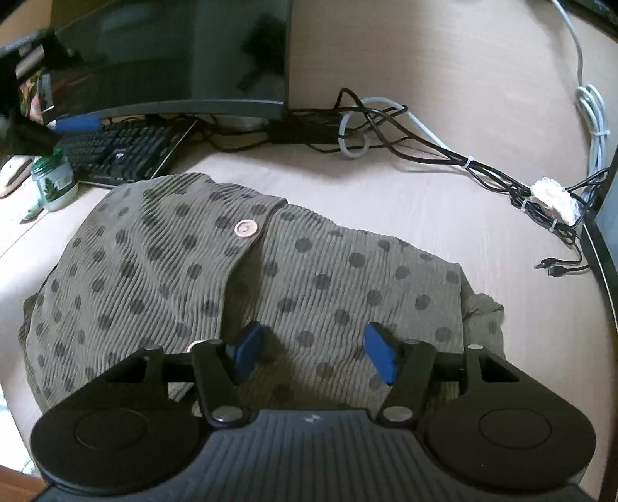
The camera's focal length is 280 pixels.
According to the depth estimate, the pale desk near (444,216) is 279 millimetres from the camera.
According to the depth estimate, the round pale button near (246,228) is 151 millimetres from the camera.
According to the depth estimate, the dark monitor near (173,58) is 246 millimetres from the camera.
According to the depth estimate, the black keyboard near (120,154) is 334 millimetres from the camera.
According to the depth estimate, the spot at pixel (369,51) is 328 millimetres from the camera.
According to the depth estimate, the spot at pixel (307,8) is 312 millimetres from the camera.
